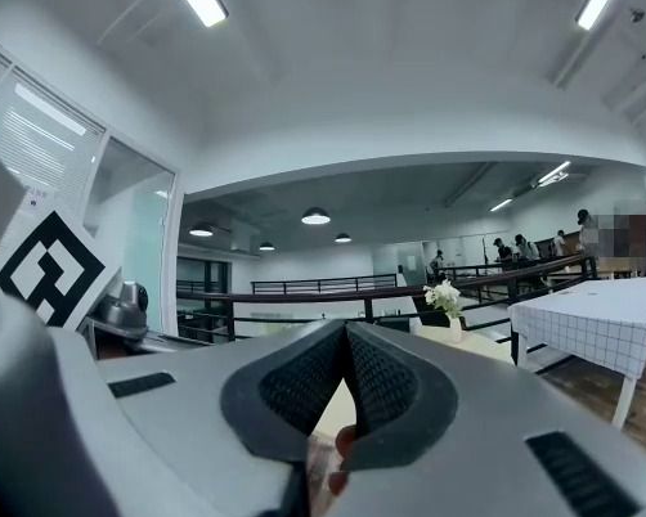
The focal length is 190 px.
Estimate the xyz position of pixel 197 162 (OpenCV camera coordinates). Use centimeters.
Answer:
(-154.9, -108.9, 199.9)

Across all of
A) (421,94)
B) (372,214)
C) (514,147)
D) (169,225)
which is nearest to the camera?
(514,147)

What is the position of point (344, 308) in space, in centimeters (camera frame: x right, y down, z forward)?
(64.5, 157.2, 611.6)

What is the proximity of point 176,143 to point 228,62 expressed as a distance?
111.8 cm

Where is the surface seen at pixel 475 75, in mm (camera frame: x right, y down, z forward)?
(1703, -2059, 1202)

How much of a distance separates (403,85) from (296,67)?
1.28 m

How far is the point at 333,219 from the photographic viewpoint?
6117 millimetres

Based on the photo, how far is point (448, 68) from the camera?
4.192 ft

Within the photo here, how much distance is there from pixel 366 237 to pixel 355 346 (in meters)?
5.93

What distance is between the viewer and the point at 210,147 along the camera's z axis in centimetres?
197.0

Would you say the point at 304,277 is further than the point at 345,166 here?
Yes

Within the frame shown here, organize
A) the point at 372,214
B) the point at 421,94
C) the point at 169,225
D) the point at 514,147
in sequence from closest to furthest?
1. the point at 514,147
2. the point at 421,94
3. the point at 169,225
4. the point at 372,214

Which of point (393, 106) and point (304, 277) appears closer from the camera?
point (393, 106)

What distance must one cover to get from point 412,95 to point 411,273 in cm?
540.4

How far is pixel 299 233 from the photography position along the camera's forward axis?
20.944ft

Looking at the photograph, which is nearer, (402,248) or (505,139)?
(505,139)

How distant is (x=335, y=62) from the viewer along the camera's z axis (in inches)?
61.74

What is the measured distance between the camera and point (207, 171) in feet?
6.31

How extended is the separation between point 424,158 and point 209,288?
6.81 meters

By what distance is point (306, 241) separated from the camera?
6.33 metres

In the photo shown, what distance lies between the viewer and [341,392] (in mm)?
596

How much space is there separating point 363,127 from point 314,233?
4821 mm

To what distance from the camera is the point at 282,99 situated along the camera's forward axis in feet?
5.77
